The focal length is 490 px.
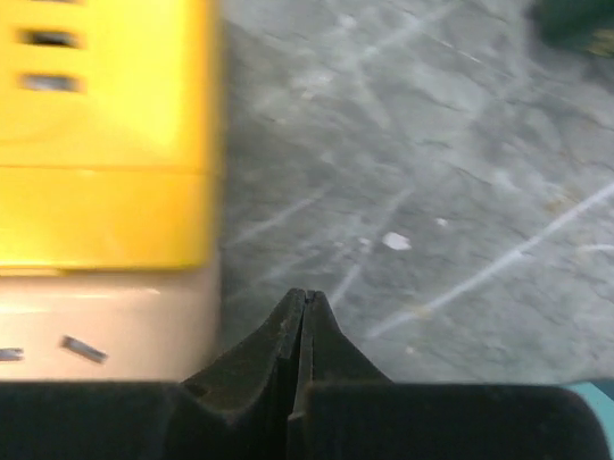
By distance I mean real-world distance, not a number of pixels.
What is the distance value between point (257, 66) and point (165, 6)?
62 millimetres

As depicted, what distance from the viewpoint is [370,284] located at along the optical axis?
156 millimetres

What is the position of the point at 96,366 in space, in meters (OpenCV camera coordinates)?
(-0.039, 0.025, 0.091)

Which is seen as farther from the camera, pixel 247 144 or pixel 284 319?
pixel 247 144

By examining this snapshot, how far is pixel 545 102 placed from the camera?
0.149m

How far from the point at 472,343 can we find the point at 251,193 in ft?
0.295

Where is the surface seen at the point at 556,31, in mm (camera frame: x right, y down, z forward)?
(67, -53, 130)

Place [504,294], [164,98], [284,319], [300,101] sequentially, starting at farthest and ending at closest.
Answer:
[504,294], [300,101], [284,319], [164,98]

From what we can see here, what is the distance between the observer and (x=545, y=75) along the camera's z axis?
0.483 ft

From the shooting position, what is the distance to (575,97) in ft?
0.492

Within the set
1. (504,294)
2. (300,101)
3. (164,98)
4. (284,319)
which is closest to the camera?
(164,98)

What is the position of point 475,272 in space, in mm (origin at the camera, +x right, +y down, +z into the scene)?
(55, 14, 159)

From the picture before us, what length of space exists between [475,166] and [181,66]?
0.103m

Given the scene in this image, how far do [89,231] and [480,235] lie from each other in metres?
0.119

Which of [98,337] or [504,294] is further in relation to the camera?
[504,294]

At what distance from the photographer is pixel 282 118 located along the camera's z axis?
141mm

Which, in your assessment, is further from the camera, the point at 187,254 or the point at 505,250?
the point at 505,250

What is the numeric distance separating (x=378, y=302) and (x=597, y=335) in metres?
0.083

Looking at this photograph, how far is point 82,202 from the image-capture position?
78mm

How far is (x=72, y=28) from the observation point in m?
0.074

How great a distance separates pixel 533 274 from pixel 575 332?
0.029 meters

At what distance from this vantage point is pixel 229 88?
0.137m

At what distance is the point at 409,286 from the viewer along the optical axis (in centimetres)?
15.8
